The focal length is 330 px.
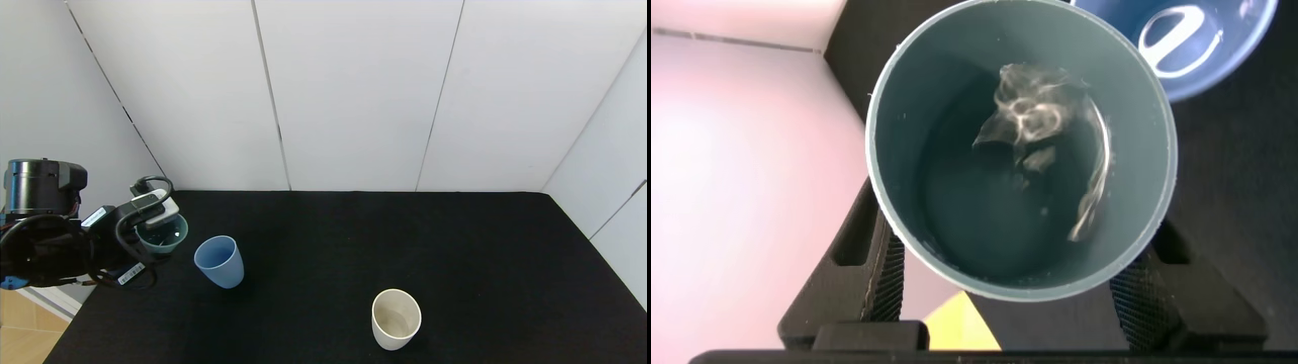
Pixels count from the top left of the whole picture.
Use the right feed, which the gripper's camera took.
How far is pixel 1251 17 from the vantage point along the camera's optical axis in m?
0.129

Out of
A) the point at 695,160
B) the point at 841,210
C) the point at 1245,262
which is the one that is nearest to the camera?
the point at 1245,262

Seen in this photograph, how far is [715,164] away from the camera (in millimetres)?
307

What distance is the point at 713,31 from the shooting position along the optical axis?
0.367m

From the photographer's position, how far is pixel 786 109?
0.387m

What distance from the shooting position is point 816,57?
0.457m

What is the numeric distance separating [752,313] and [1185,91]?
0.336m

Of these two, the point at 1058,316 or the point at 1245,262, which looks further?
the point at 1058,316

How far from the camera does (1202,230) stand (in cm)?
23.4

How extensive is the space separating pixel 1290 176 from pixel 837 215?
38.2 cm

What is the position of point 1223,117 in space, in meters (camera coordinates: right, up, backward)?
(0.171, 0.042, -0.216)

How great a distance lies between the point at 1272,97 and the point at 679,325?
43.2cm

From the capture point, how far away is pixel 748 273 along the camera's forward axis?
0.916ft

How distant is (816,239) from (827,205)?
0.041 metres

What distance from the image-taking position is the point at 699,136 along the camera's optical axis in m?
0.311

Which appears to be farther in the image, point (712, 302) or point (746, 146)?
point (746, 146)

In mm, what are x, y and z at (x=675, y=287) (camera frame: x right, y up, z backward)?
(-222, -80, -246)
